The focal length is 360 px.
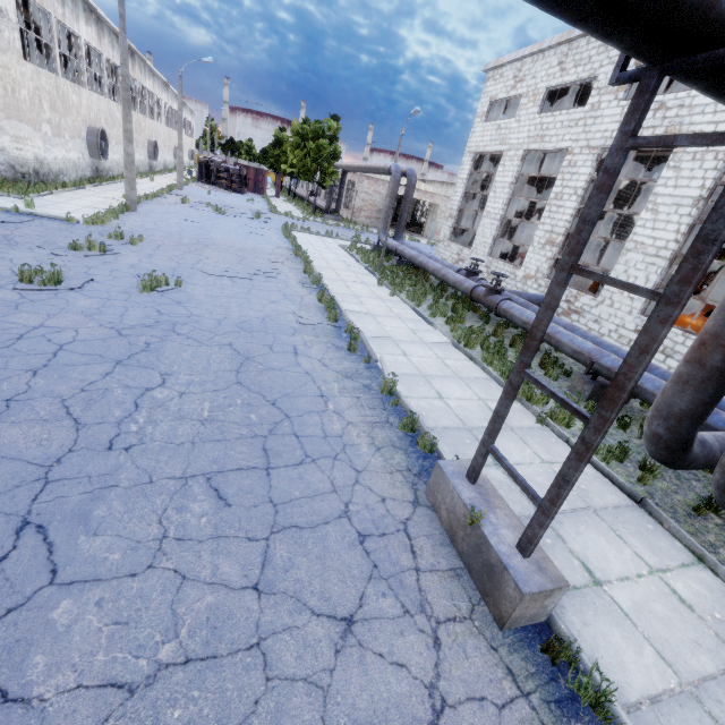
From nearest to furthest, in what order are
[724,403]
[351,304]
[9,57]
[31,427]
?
1. [31,427]
2. [724,403]
3. [351,304]
4. [9,57]

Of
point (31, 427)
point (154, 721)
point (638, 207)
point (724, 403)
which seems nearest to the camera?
point (154, 721)

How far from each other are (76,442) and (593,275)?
595 cm

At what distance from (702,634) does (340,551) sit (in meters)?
4.09

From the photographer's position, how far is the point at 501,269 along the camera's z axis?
18688mm

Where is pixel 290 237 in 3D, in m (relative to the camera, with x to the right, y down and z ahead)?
(-4.19, -7.28, 21.09)

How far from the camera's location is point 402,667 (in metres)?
3.08

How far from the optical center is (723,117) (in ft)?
34.2

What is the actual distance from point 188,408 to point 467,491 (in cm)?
418

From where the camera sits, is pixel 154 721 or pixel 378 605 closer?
pixel 154 721

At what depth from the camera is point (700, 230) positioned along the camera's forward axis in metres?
2.41

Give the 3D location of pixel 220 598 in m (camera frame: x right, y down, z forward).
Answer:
(-1.28, 2.12, 3.26)

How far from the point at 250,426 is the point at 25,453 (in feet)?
8.38

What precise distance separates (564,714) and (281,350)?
270 inches

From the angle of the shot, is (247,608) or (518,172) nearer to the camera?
(247,608)

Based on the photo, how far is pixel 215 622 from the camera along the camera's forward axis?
3.08 metres

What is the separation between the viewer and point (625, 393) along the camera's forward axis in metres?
2.81

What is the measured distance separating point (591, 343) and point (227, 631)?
9783 millimetres

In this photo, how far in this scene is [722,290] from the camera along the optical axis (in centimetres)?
2547

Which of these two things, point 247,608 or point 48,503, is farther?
point 48,503

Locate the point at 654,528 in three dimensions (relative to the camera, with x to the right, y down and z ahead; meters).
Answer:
(4.34, 2.47, 5.39)

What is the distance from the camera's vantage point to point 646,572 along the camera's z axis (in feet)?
15.1

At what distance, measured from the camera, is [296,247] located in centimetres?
1792
